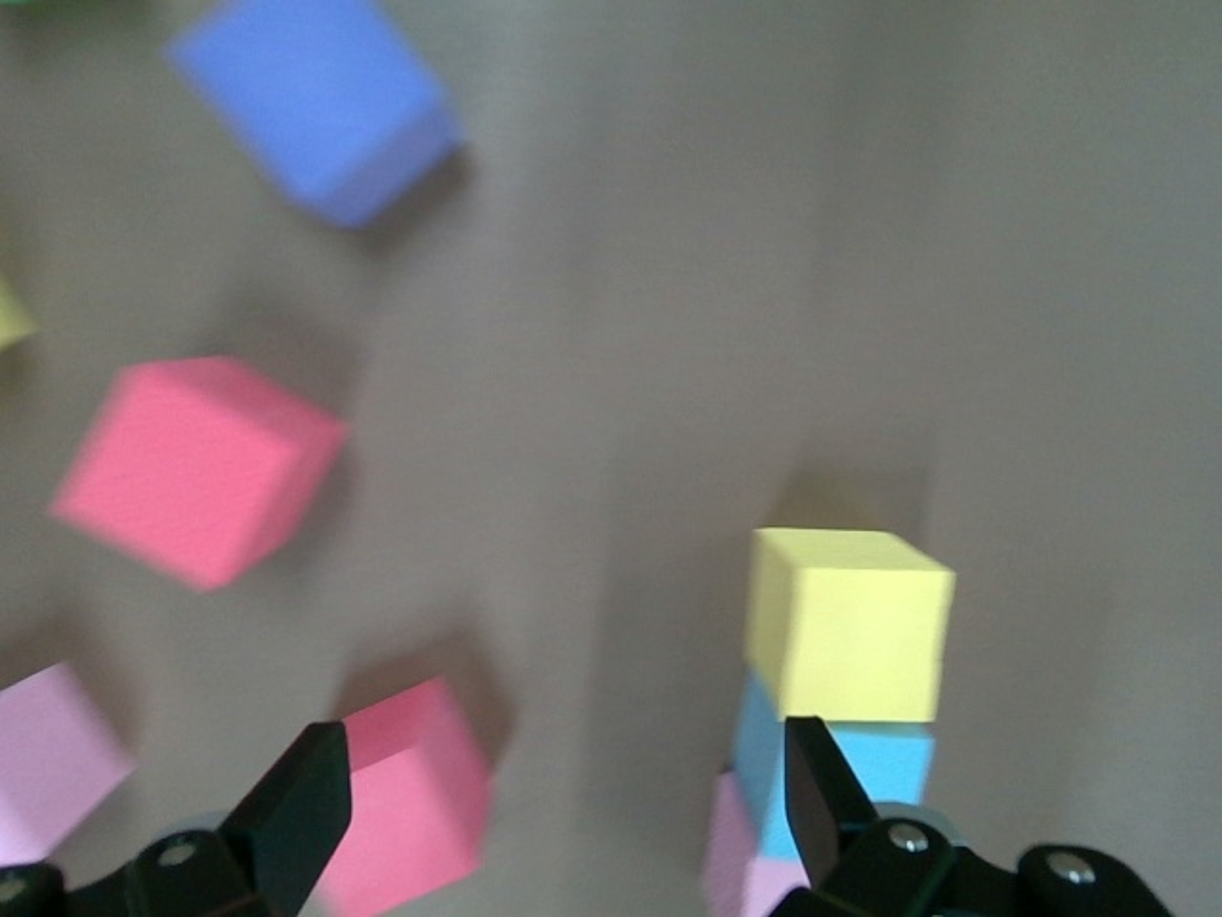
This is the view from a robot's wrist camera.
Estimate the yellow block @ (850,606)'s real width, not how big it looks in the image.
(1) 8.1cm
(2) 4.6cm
1
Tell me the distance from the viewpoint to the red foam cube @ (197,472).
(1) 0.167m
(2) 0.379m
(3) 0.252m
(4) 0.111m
3
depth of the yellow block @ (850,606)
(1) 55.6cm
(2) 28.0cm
2
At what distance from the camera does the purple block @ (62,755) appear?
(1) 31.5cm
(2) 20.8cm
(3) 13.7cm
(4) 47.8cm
1
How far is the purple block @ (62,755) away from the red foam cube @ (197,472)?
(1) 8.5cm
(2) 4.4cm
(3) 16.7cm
3
